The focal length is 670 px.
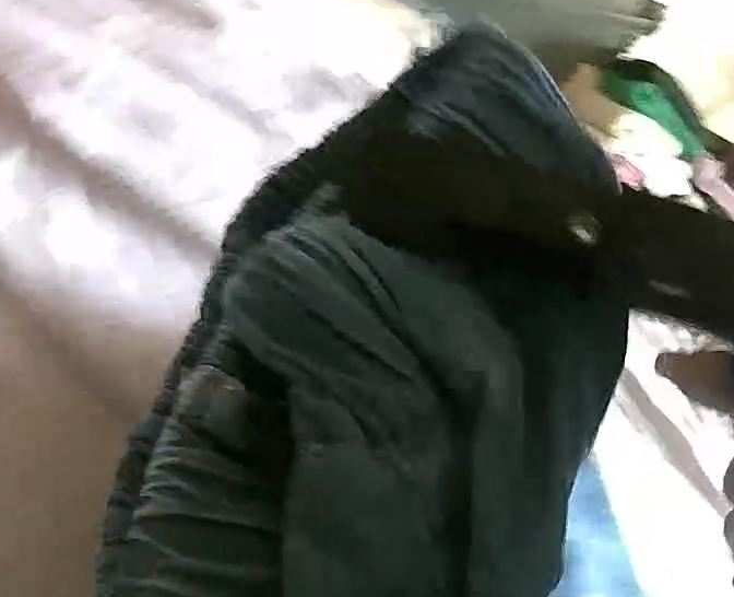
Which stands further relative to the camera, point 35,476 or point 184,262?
point 184,262

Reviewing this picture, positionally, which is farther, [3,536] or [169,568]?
[3,536]

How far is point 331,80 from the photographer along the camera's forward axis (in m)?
0.52

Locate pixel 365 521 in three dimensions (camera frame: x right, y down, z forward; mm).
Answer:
(0, 34, 98)

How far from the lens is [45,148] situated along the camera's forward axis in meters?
0.25

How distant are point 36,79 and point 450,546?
27.0 cm

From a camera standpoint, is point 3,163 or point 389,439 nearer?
point 389,439

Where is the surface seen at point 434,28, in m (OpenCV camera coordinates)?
(0.177, -0.767, 1.781)

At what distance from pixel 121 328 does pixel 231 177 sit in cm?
13.8

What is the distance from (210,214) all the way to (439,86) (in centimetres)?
19.3

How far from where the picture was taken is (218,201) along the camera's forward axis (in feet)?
0.99

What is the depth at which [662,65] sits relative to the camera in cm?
234.3

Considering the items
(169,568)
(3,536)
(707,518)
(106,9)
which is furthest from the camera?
(707,518)

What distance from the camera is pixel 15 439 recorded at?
15.6 centimetres

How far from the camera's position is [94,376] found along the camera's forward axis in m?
0.19

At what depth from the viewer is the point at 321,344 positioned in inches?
4.11

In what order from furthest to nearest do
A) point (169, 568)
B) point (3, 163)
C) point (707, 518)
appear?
point (707, 518), point (3, 163), point (169, 568)

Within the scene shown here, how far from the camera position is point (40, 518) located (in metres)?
0.15

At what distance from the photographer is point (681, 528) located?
43.5cm

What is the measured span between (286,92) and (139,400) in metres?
0.31

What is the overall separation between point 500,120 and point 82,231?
0.17 meters

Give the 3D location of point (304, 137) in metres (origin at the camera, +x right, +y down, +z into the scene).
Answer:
(-0.040, -0.104, 0.420)

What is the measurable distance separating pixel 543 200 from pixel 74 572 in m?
0.14
